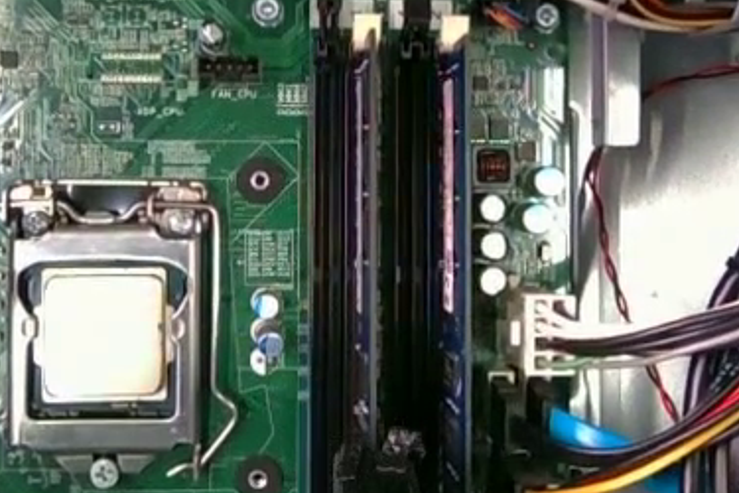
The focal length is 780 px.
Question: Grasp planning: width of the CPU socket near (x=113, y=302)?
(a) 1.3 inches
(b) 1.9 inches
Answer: b

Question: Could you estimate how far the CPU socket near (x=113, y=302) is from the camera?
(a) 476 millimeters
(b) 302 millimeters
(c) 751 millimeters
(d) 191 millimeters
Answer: d

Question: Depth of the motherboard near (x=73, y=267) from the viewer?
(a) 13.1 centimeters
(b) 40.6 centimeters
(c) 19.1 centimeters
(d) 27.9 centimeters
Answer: c

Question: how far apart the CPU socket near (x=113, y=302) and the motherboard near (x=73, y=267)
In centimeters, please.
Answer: 1.3 centimeters

